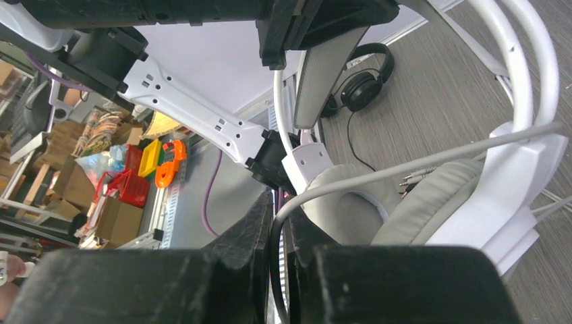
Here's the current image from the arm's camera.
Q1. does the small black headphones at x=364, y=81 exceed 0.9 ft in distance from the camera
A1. yes

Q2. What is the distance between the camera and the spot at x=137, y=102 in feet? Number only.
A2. 1.2

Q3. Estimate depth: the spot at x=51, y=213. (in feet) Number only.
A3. 9.0

